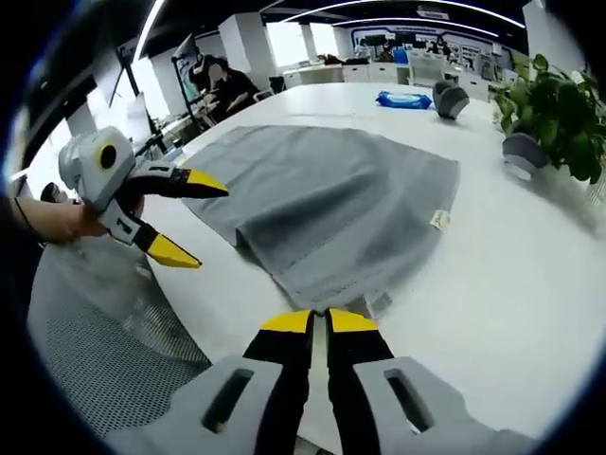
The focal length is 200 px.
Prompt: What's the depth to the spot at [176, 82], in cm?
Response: 284.7 centimetres

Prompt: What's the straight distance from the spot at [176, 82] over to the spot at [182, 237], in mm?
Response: 4924 millimetres

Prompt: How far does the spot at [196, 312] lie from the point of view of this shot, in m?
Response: 0.184 metres

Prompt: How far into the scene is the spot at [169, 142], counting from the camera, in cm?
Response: 213.6 centimetres

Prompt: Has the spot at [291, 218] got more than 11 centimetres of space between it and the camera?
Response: Yes

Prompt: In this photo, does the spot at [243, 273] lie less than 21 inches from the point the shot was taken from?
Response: Yes

